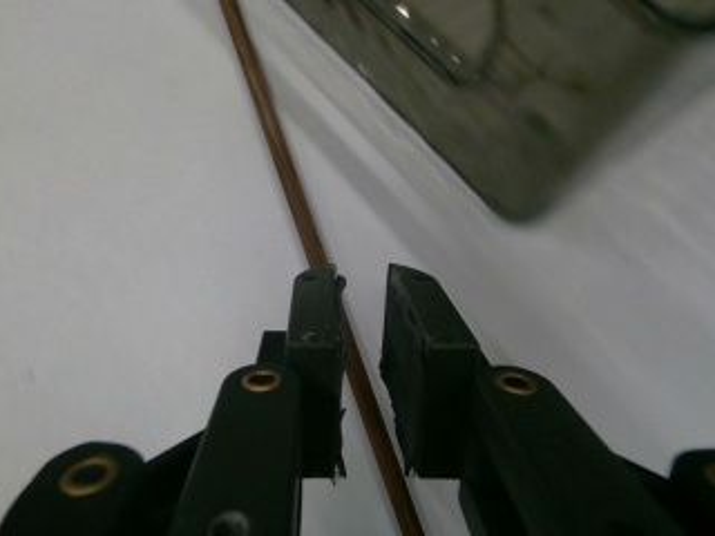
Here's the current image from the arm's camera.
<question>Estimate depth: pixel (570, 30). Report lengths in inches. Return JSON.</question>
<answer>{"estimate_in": 4.0}</answer>
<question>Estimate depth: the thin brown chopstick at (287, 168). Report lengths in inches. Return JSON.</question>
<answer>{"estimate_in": 6.2}</answer>
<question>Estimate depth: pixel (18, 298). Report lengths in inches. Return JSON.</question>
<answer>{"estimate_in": 5.3}</answer>
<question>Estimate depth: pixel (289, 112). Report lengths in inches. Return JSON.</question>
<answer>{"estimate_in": 6.5}</answer>
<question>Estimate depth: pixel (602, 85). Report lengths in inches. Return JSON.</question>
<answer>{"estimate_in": 4.1}</answer>
